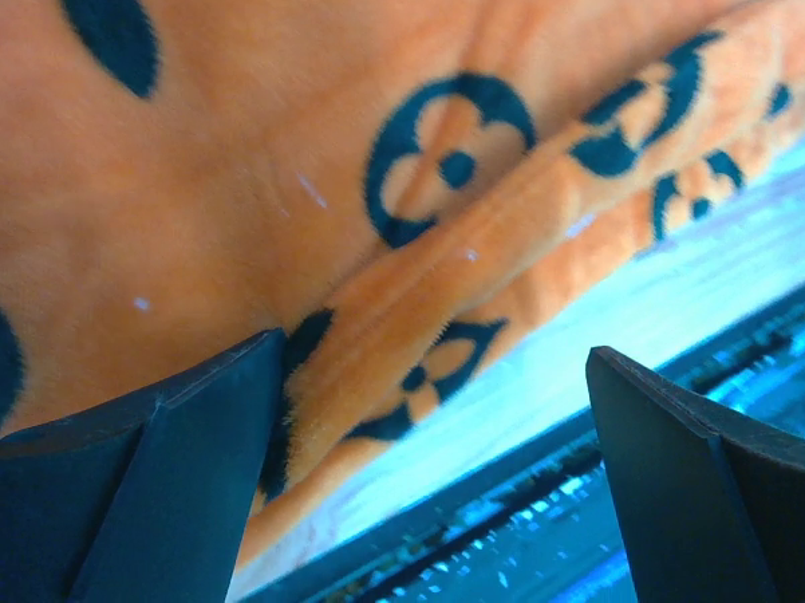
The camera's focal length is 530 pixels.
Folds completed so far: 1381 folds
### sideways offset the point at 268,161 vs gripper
4.5 cm left.

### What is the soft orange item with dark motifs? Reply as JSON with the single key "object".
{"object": "patterned cloth"}

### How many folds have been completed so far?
So far, 1381 folds have been completed.

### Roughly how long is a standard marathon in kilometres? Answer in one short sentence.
A standard marathon is about 42.2 kilometres long.

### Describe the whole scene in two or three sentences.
A soft orange cloth with dark flower and leaf-like motifs lies rumpled over a pale surface, with a raised fold running diagonally across it. Two dark gripper fingers reach in from the bottom left and bottom right. The lower right beyond the pale surface is a blurry blue-green area with small bright specks.

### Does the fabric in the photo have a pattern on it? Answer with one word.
Yes

